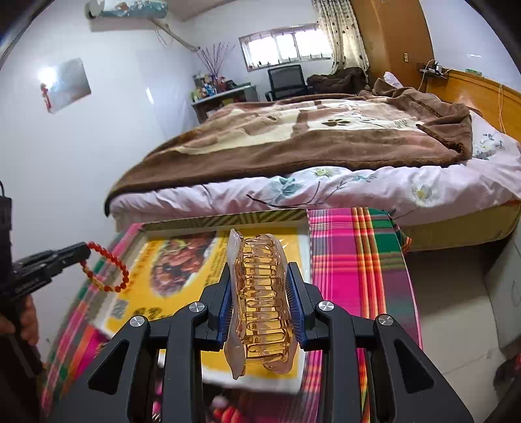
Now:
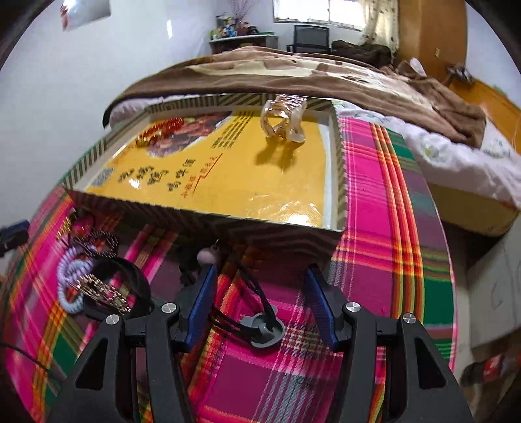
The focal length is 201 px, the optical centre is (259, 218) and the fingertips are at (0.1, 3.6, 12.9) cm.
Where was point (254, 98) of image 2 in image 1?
[234, 217]
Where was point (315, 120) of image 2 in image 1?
[294, 231]
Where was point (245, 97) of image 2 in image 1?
[225, 216]
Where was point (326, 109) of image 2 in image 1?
[304, 218]
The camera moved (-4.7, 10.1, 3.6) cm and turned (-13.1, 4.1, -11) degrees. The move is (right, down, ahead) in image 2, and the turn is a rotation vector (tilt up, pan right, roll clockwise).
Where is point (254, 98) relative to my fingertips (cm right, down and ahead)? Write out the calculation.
In image 1: (234, 217)
Lens distortion: too large to triangulate
Estimated depth ≈ 26.2 cm
Right of the camera ≈ -0.7 cm
Down from the camera ≈ -18.0 cm
From the fingertips = (right, down, depth) − fingertips = (-0.7, -18.0, 26.2) − (0.1, 3.6, 12.9) = (-0.8, -21.6, 13.3) cm
Between the fingers? no
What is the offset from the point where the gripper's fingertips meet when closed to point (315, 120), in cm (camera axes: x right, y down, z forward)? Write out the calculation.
In image 1: (294, 231)
Lens distortion: too large to triangulate
Estimated depth ≈ 25.7 cm
Right of the camera ≈ 8.1 cm
Down from the camera ≈ -14.2 cm
From the fingertips = (right, down, depth) − fingertips = (8.1, -14.2, 25.7) − (0.1, 3.6, 12.9) = (8.0, -17.8, 12.8) cm
Between the fingers? no
